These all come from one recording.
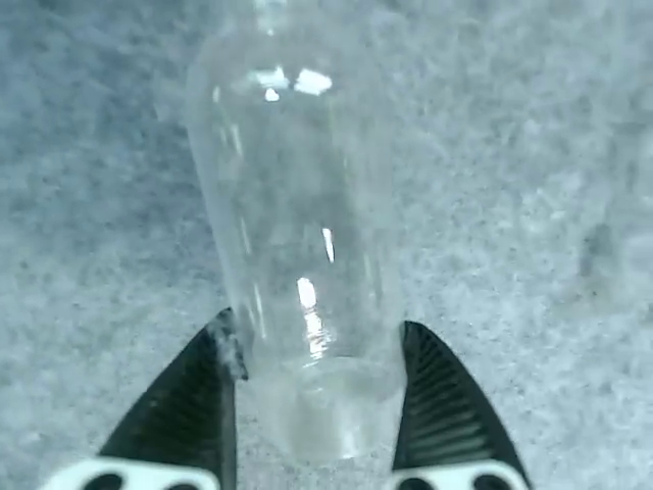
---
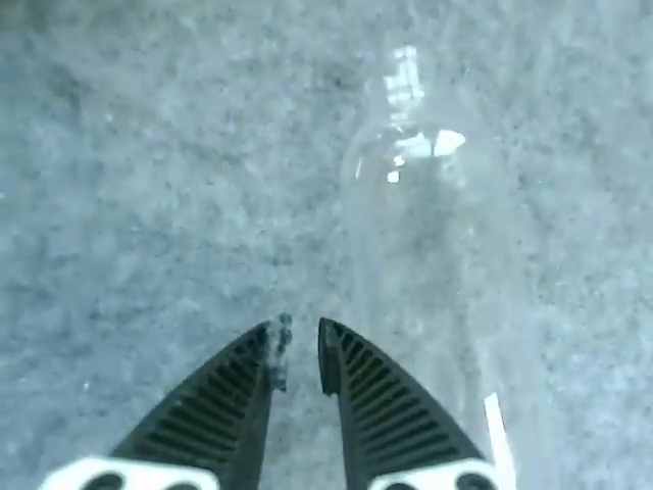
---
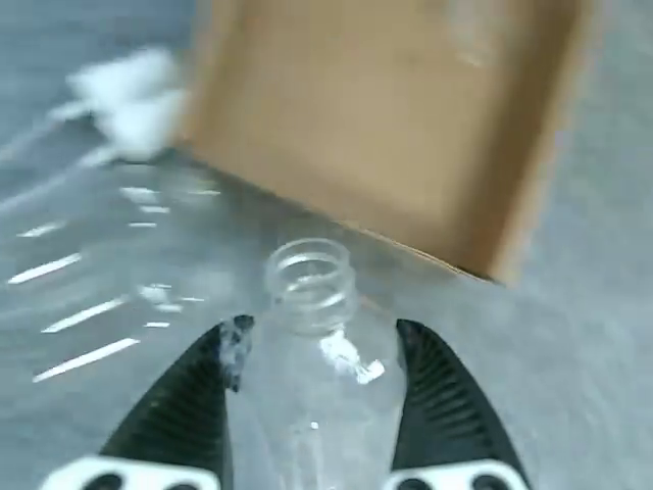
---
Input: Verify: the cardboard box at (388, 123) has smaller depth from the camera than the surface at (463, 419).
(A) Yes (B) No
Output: B
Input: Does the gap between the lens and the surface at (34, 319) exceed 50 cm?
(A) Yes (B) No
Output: B
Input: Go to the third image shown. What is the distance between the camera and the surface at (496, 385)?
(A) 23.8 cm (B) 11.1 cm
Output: A
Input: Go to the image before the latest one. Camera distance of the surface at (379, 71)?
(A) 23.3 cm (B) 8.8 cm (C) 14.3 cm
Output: C
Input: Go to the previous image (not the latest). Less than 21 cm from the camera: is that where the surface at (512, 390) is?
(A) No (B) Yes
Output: B
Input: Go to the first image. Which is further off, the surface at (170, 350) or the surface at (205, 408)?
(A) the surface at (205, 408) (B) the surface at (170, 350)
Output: B
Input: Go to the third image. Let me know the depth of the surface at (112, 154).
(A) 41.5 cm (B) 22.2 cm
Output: B
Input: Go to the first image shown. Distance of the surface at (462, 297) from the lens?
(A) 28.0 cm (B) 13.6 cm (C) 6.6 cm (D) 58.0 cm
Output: B
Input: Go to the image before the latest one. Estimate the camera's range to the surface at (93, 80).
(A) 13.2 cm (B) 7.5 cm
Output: A
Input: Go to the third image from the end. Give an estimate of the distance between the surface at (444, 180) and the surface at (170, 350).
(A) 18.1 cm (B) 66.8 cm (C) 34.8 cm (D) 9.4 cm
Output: D
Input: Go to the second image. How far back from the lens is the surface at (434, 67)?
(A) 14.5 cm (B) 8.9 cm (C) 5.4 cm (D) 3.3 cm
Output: A
